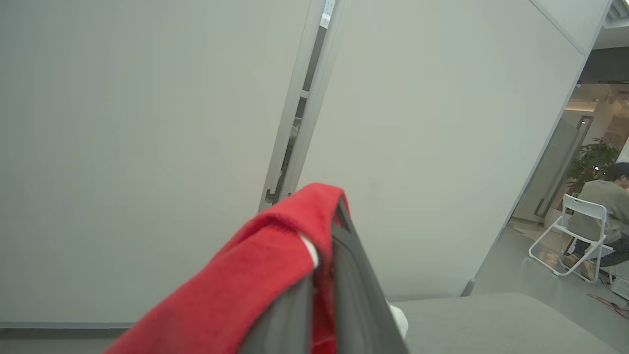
Between the spot at pixel 551,131 and the spot at pixel 568,160, the one closer to the camera is the spot at pixel 551,131.
From the camera's viewpoint, the closer of the spot at pixel 86,255 and the spot at pixel 442,273 is the spot at pixel 86,255.
The distance between the lens and the spot at pixel 496,175 is 861 mm.
The Euclidean distance from the spot at pixel 86,255 to the spot at pixel 551,131 measures 1489 mm.
The spot at pixel 514,151 and the spot at pixel 496,175 are 106 mm apart.
